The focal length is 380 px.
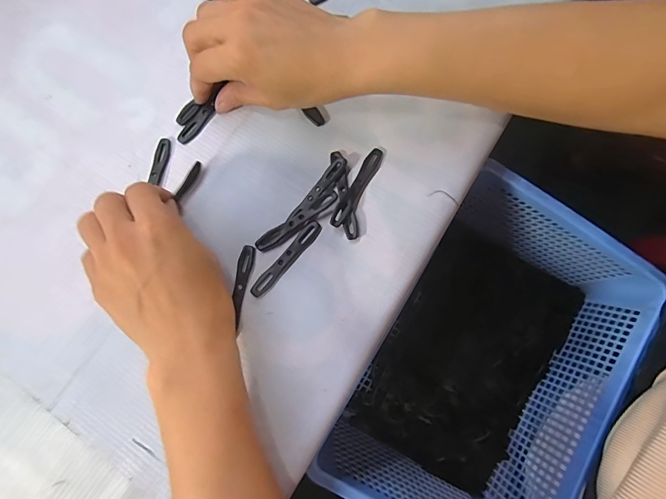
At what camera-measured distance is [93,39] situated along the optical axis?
314 millimetres

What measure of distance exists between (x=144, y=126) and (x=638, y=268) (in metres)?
0.45

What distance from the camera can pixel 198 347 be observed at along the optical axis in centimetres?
20.6

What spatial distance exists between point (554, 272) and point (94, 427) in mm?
455

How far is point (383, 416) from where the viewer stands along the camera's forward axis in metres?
0.40

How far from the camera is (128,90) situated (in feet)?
1.00

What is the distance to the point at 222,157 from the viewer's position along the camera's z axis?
29.1cm

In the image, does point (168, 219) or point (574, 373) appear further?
point (574, 373)

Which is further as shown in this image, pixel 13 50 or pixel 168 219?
pixel 13 50

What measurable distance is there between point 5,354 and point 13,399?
3.2cm

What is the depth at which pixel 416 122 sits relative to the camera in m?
0.29

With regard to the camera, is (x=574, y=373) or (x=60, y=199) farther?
(x=574, y=373)

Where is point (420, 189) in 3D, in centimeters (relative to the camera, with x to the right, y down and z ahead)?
(6.6, -4.5, 28.3)

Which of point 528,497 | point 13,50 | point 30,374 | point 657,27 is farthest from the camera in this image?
point 528,497

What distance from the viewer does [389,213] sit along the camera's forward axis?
0.28m

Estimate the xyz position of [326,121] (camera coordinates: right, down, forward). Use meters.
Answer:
(-0.005, -0.100, 0.294)

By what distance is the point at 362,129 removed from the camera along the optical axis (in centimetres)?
29.3

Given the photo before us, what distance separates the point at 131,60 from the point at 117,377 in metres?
0.25

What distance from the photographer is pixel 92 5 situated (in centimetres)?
32.0

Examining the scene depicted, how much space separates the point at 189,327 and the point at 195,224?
3.79 inches

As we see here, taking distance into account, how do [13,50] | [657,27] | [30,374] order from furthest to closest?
[13,50] > [30,374] > [657,27]

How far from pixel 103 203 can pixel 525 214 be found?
352 mm

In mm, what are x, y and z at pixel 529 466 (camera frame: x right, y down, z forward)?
(193, 214, 372)
